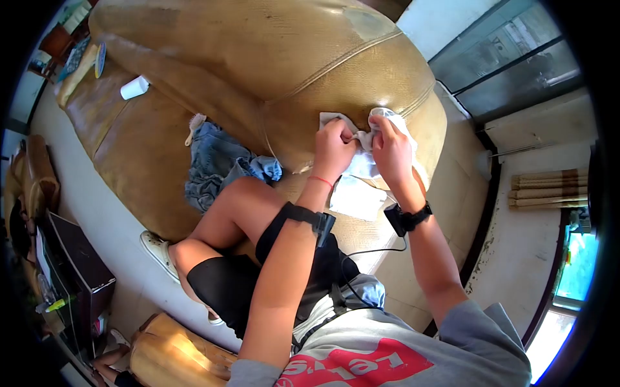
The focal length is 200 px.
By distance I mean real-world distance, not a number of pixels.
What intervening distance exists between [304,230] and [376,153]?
194 millimetres

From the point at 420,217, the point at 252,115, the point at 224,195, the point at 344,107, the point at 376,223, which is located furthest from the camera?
the point at 376,223

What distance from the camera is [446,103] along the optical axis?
4.131ft

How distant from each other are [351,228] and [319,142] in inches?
13.69

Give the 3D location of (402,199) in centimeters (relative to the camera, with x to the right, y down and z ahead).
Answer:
(18.0, 1.6, 32.6)

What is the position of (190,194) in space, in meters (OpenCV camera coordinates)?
(-0.420, 0.013, 0.656)

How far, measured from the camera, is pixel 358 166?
0.445 m

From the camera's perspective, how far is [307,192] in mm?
348

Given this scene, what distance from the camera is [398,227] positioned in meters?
0.365

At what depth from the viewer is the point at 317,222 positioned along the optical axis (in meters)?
0.335

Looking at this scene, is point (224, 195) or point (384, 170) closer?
point (384, 170)

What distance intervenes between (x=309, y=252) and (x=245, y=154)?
494 mm

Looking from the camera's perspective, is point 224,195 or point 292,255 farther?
point 224,195

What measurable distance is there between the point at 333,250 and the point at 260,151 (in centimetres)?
38.3

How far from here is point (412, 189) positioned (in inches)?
12.41

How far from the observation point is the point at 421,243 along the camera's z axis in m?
0.312

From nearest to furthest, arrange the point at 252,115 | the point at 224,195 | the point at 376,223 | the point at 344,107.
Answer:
the point at 344,107 < the point at 224,195 < the point at 252,115 < the point at 376,223

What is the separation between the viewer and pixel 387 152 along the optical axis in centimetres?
32.1

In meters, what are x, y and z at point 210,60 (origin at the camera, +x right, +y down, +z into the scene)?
(-0.258, -0.365, 0.420)

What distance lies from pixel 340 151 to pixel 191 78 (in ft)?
1.929

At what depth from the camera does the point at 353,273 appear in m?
0.478

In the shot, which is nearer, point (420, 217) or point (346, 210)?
point (420, 217)

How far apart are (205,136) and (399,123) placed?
64.5cm
